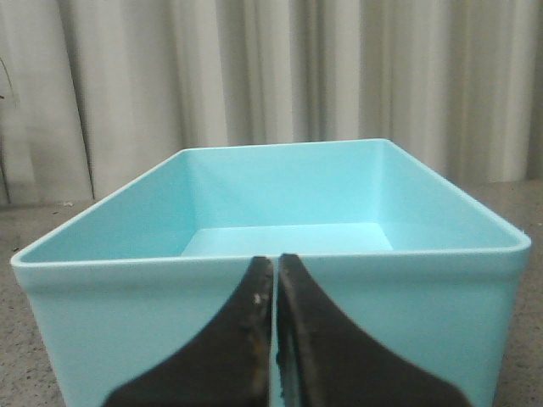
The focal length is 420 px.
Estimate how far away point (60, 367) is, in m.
0.217
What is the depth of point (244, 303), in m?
0.083
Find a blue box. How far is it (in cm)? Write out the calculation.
Pixel: (419, 263)
Edge pixels: (15, 273), (519, 273)
Apparent size = 519 - 15 = 504 px
True size: about 22.9 cm
Distance = focal length * true size / apparent size = 420 * 22.9 / 504 = 19.1 cm
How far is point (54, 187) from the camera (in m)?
0.704
